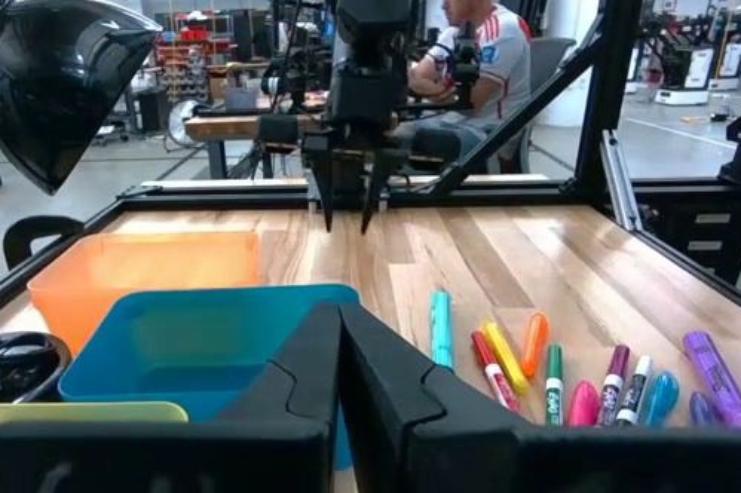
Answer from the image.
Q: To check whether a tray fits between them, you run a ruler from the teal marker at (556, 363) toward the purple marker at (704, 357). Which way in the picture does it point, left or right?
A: right
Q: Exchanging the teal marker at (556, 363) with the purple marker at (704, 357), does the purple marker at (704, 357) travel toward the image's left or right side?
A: left
